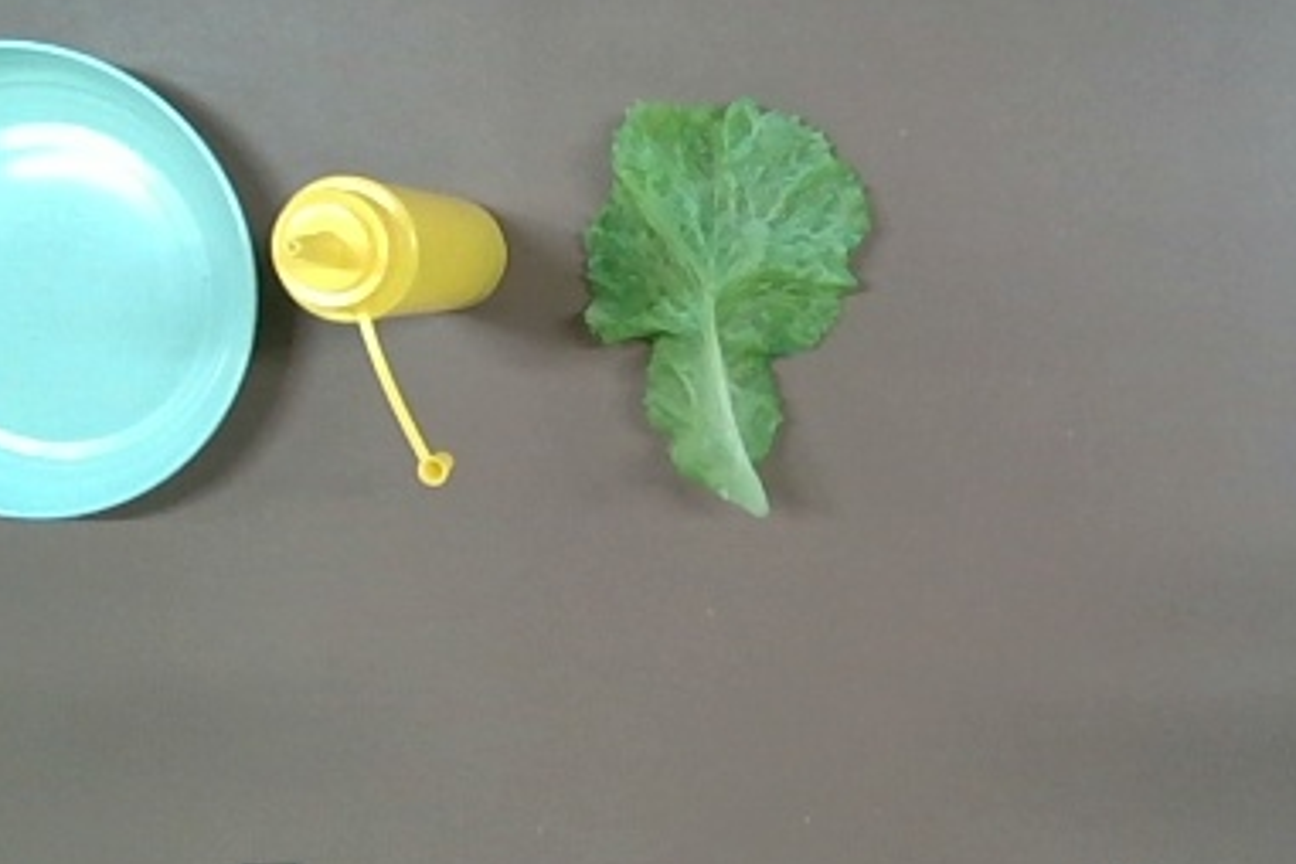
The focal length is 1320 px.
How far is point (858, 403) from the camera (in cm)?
57.1
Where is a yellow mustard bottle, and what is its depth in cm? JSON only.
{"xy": [392, 253], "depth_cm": 42.4}
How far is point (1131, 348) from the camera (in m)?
0.566
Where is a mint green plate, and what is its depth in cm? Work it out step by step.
Position in the image: (18, 280)
Edges: (20, 42), (20, 518)
Span in pixels = 518 − 42 = 476 px
True span ≈ 20.0 cm
Depth = focal length × true span / span in pixels = 1320 × 20.0 / 476 = 55.5 cm
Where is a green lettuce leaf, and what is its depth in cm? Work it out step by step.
Position in the image: (722, 273)
Edges: (652, 424), (774, 114)
Span in pixels = √((774 − 652)² + (424 − 114)²) = 333 px
True span ≈ 13.9 cm
Depth = focal length × true span / span in pixels = 1320 × 13.9 / 333 = 55.1 cm
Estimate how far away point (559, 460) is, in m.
0.577
